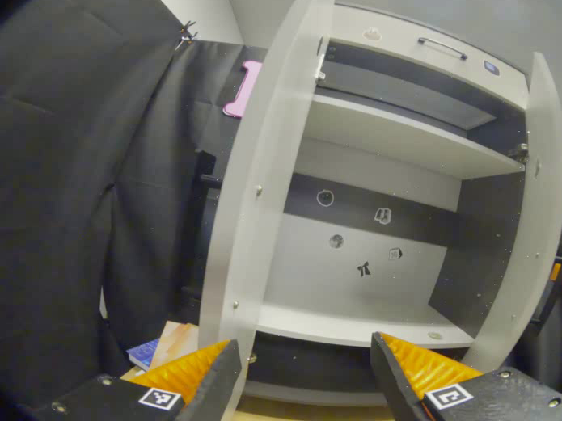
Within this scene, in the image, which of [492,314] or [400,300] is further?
[400,300]

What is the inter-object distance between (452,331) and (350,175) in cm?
55.1

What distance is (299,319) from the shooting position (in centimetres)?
50.3

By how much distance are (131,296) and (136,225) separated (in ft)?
1.130

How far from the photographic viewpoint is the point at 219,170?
2.938ft

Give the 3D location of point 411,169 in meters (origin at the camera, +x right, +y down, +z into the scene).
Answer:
(0.384, -0.140, 0.684)

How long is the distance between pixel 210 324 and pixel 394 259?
0.656 m

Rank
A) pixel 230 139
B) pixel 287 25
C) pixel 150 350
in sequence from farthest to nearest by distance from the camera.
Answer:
pixel 230 139 → pixel 150 350 → pixel 287 25

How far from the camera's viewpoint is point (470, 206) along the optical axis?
597 mm

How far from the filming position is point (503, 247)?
0.410 metres

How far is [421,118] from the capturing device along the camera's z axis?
0.687 m

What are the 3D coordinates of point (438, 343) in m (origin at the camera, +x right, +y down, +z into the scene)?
(0.335, 0.327, 0.412)

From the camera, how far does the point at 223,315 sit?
0.163 metres

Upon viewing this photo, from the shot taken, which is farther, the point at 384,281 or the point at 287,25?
the point at 384,281

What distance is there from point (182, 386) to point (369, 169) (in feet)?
2.334

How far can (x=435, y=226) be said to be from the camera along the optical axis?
0.679 metres

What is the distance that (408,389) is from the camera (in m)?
0.073

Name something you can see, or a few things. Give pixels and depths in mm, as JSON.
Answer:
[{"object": "white cabinet", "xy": [378, 151], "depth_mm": 655}]
